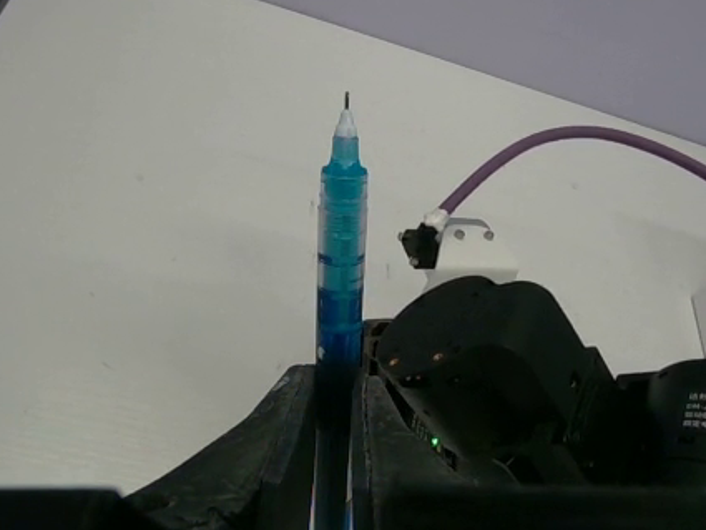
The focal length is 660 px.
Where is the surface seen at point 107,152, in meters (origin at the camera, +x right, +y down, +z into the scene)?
(-0.198, -0.090, 0.533)

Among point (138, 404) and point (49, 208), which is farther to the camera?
point (49, 208)

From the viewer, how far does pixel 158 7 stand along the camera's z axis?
650 millimetres

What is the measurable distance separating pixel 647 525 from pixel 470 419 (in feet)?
0.721

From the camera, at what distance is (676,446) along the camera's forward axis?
22.4 centimetres

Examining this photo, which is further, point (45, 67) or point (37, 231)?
point (45, 67)

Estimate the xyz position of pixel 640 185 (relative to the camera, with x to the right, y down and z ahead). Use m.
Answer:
(0.321, -0.088, 0.730)

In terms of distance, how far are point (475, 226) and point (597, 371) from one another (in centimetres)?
12.7

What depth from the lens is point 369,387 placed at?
0.418 ft

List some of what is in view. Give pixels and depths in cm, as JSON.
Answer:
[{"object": "thin blue pen", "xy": [339, 291], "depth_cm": 12.3}]

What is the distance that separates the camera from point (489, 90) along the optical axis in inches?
29.16

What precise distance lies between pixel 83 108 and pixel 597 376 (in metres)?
0.468

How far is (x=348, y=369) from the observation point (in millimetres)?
130

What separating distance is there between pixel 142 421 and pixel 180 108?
0.955ft

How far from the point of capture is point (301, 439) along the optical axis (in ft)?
0.323

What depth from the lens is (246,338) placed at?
474mm

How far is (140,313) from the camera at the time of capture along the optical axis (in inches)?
18.12
